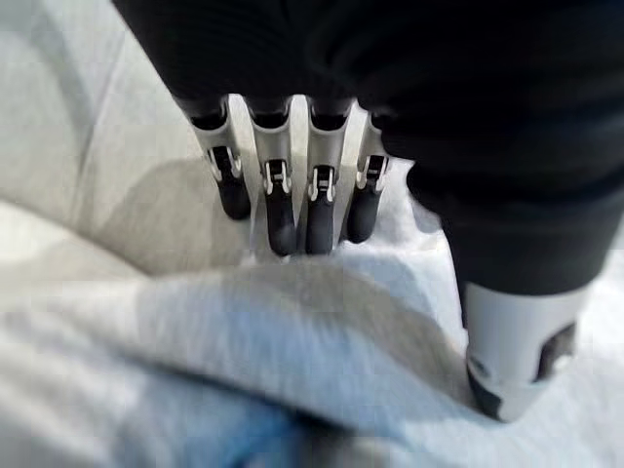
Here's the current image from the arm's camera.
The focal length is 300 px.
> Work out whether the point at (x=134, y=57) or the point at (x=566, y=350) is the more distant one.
The point at (x=134, y=57)
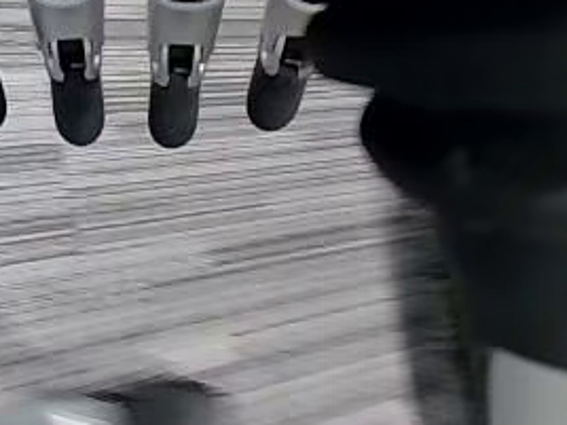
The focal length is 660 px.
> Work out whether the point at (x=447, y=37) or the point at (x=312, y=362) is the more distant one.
The point at (x=312, y=362)
